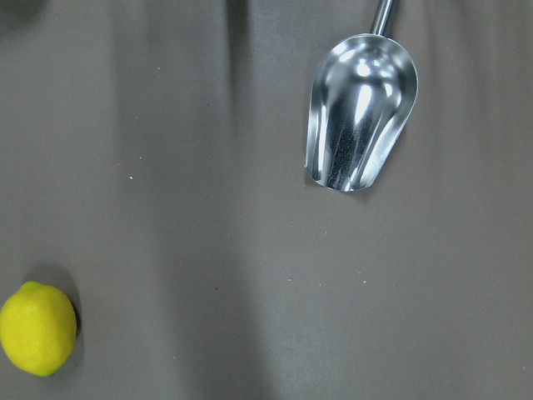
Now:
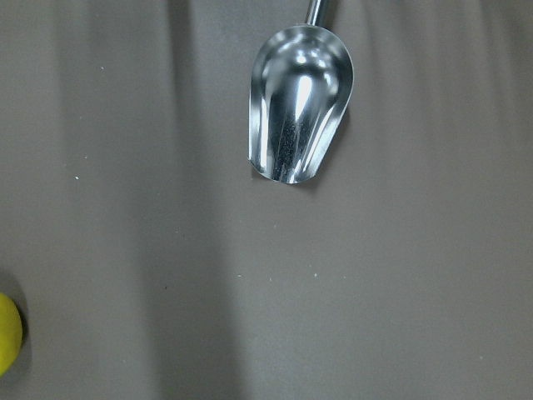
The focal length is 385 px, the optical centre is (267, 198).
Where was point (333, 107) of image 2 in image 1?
[393, 118]
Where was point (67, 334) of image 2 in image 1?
[119, 330]
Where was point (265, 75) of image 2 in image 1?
[327, 83]
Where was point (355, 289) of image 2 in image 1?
[403, 297]
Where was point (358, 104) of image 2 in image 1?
[414, 113]
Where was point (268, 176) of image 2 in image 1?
[322, 183]
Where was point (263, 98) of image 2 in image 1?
[324, 106]
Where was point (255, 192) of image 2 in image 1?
[307, 198]
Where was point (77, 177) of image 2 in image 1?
[131, 177]
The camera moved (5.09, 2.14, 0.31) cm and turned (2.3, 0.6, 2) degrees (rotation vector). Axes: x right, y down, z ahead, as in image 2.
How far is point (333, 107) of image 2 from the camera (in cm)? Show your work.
Match in image 1: (393, 118)
Lens distortion: small
Without the rotation = (393, 118) rotated by (-2.3, -0.6, -2) degrees = (385, 130)
Disparity in x = 385 - 333 = 52 px
Pixels from centre = 385 - 267 = 118 px
Depth = (focal length · move right - pixels from centre · move ahead) / disparity = (385 · 5.09 - 118 · 0.31) / 52 = (1959.65 - 36.58) / 52 = 1923.07 / 52 = 37.0 cm
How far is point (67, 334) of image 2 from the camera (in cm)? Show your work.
Match in image 1: (119, 330)
Lens distortion: small
Without the rotation = (119, 330) rotated by (-2.3, -0.6, -2) degrees = (117, 353)
Disparity in x = 117 - 67 = 50 px
Pixels from centre = 117 - 267 = -150 px
Depth = (focal length · move right - pixels from centre · move ahead) / disparity = (385 · 5.09 - (-150) · 0.31) / 50 = (1959.65 - (-46.5)) / 50 = 2006.15 / 50 = 40.1 cm
